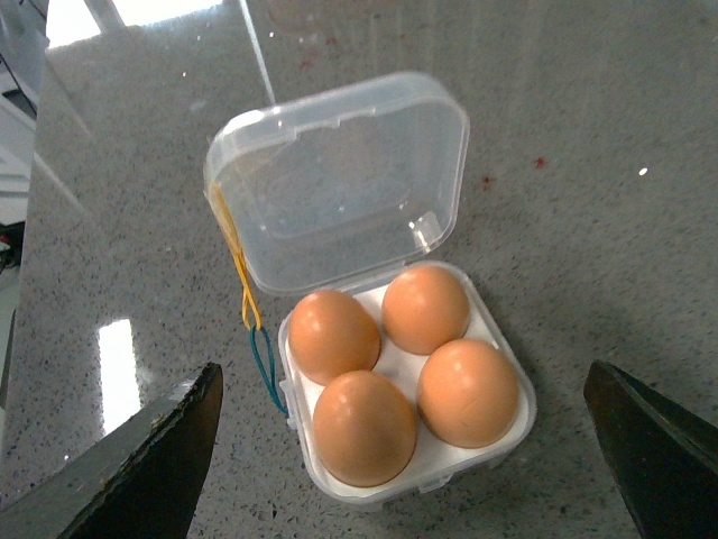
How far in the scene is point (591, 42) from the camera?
44.1cm

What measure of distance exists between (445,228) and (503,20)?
0.390m

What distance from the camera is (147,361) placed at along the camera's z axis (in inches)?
10.42

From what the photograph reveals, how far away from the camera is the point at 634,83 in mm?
387

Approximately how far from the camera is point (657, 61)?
0.404 m

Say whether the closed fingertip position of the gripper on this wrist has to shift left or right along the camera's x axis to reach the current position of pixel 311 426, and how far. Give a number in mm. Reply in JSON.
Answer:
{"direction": "left", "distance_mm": 29}

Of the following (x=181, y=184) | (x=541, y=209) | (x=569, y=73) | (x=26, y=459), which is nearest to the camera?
(x=26, y=459)

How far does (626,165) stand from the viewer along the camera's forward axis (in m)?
0.322

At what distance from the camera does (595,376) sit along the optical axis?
0.099 metres

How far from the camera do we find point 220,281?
0.296 meters

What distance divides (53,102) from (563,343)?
558 mm

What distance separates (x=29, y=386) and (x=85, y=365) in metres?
0.033

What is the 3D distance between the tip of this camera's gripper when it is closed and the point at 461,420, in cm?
8.8

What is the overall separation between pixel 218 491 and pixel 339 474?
0.254ft

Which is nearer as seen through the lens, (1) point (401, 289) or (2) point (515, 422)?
(2) point (515, 422)

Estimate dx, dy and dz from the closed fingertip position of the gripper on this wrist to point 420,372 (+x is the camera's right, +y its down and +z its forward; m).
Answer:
(0.020, 0.022, 0.106)

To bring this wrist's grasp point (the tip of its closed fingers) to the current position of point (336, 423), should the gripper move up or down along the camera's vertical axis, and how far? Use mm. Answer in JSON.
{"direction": "down", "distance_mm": 34}

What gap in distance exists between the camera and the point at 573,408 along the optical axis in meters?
0.218

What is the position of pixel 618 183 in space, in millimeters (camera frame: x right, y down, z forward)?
(182, -64, 312)

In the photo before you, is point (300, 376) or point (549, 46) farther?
point (549, 46)

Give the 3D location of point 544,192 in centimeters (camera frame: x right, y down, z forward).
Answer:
(13.1, -5.8, 31.5)

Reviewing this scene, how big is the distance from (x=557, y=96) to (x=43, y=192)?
454 mm

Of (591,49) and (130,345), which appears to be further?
(591,49)

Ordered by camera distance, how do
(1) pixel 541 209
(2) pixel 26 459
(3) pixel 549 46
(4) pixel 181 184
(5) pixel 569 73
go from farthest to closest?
(3) pixel 549 46 > (5) pixel 569 73 > (4) pixel 181 184 > (1) pixel 541 209 > (2) pixel 26 459

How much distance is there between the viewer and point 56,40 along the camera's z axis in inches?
23.47

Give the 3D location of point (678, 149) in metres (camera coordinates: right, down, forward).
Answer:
(0.235, -0.092, 0.326)
